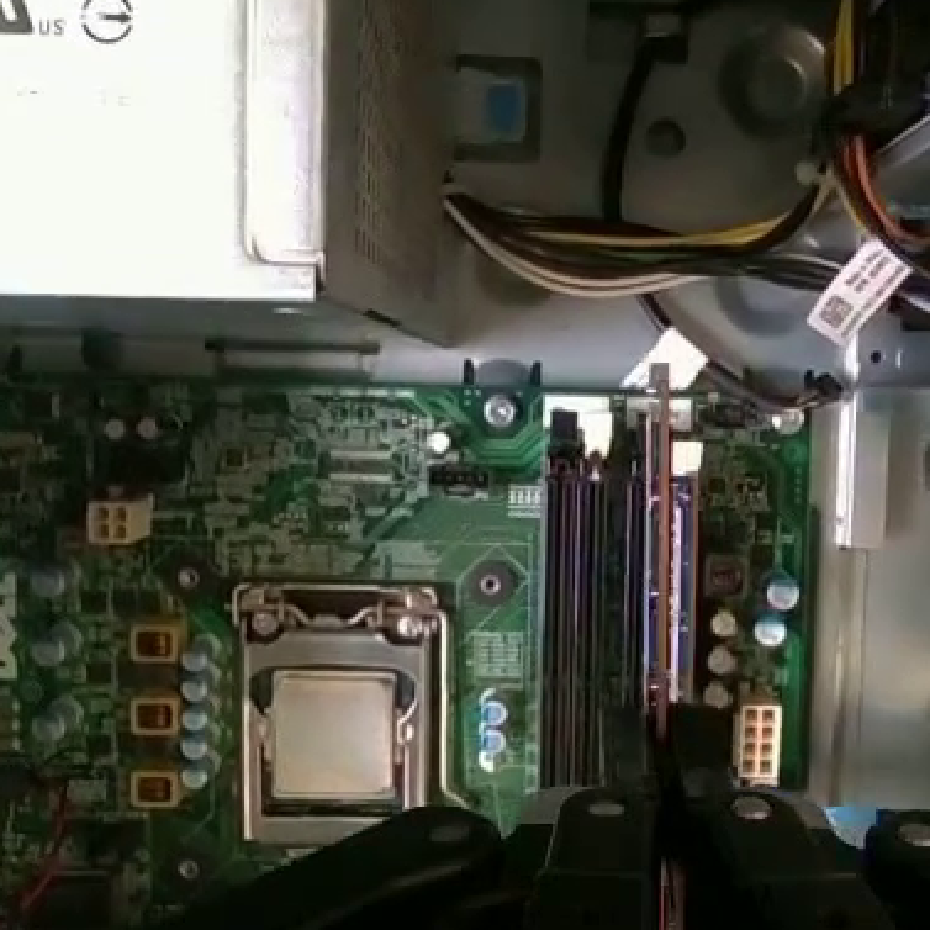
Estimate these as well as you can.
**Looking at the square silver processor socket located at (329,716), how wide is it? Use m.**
Approximately 0.030 m.

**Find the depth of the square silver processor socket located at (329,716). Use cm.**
Approximately 24.0 cm.

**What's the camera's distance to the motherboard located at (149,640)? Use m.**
Approximately 0.236 m.

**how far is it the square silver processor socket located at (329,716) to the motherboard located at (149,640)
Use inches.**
Approximately 1.9 in.

